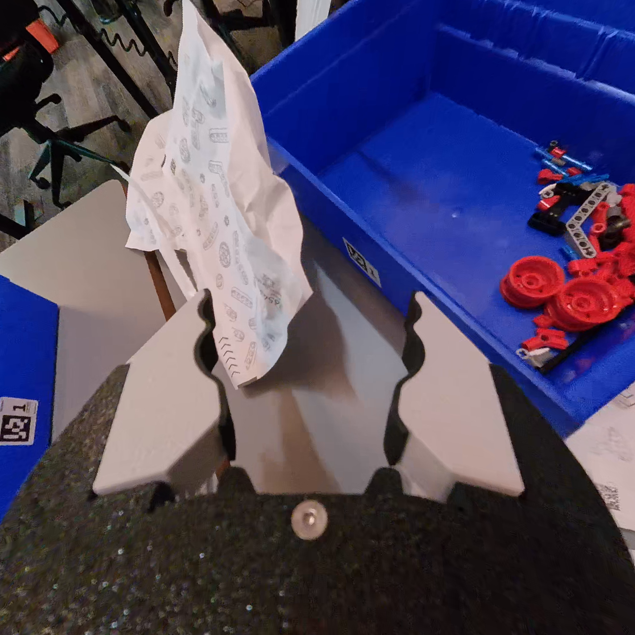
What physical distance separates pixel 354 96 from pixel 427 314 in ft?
0.822

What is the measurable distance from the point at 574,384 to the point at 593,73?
0.212 metres

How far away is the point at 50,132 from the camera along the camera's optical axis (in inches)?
60.02

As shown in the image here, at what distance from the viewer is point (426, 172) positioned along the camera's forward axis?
0.887ft

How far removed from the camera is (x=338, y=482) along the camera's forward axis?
20.1 centimetres

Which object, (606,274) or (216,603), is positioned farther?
(606,274)

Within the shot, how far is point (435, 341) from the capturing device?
9.9cm

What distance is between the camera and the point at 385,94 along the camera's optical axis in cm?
28.0

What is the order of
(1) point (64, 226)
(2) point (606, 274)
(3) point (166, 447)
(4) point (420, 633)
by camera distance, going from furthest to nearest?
(1) point (64, 226) → (2) point (606, 274) → (3) point (166, 447) → (4) point (420, 633)

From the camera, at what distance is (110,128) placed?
6.046ft

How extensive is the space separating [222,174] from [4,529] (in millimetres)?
185

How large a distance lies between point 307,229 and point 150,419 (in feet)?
0.793

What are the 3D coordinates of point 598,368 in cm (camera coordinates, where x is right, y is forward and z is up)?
(13.7, 14.5, -2.4)

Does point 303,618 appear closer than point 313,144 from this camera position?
Yes

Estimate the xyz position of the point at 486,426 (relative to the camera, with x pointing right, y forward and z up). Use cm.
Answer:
(4.1, 7.1, -2.6)

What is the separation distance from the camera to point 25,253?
0.382 meters

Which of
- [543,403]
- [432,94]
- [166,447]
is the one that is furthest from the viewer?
[432,94]

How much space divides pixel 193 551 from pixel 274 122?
0.282 m

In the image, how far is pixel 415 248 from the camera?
0.246 m

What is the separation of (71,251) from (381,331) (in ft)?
1.284

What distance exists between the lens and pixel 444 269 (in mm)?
234

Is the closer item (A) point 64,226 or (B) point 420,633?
(B) point 420,633

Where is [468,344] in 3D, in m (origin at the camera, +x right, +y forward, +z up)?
(0.050, 0.098, -0.009)
